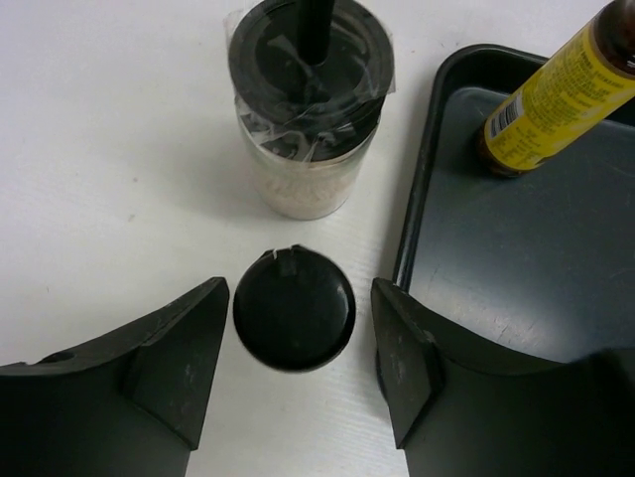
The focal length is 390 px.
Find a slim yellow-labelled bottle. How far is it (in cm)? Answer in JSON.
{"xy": [585, 81], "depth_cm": 16.7}
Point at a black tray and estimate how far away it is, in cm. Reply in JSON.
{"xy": [526, 258], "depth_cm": 24.2}
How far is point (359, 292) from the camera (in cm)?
23.3
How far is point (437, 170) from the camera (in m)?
0.25
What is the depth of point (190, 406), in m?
0.10
